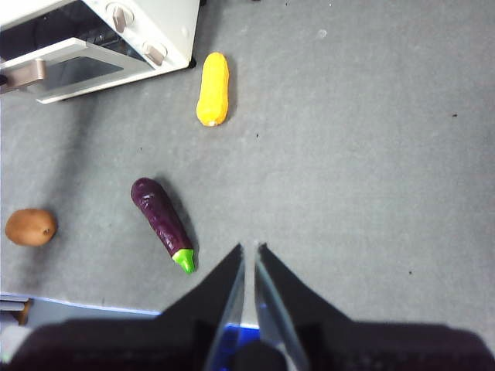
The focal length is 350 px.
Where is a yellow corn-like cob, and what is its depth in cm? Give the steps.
Position in the image: (213, 89)
Opposite edges: (200, 88), (228, 90)
Span in the image = √((228 - 200)² + (90 - 88)²) = 28 px
Actual span ≈ 4.2 cm
Depth = focal length × actual span / span in the image = 350 × 4.2 / 28 = 52.5 cm
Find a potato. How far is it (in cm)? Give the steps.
Position in the image: (31, 226)
Opposite edges: (30, 208), (30, 246)
Span in the image = 246 - 208 = 38 px
Actual span ≈ 6.4 cm
Depth = focal length × actual span / span in the image = 350 × 6.4 / 38 = 58.9 cm
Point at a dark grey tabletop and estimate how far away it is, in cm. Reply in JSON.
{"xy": [371, 139], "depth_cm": 43.6}
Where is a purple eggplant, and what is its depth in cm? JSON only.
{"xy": [160, 223], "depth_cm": 48.4}
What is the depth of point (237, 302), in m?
0.10
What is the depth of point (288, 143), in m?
0.48
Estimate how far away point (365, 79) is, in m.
0.47
